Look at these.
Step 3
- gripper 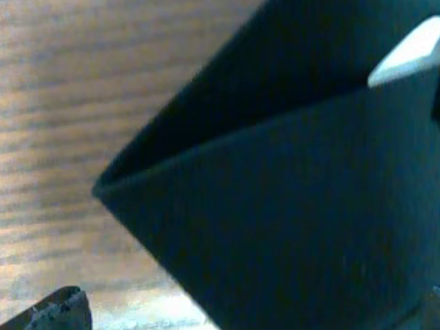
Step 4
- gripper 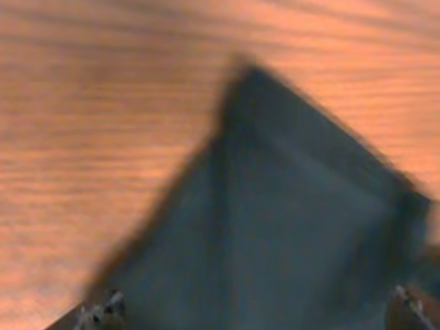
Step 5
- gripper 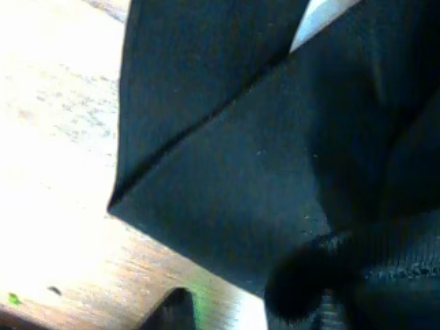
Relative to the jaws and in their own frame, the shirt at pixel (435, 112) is 4.5 centimetres right, 3.3 centimetres up and 3.3 centimetres forward.
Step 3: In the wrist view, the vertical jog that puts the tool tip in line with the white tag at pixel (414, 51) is 4.3 centimetres up.
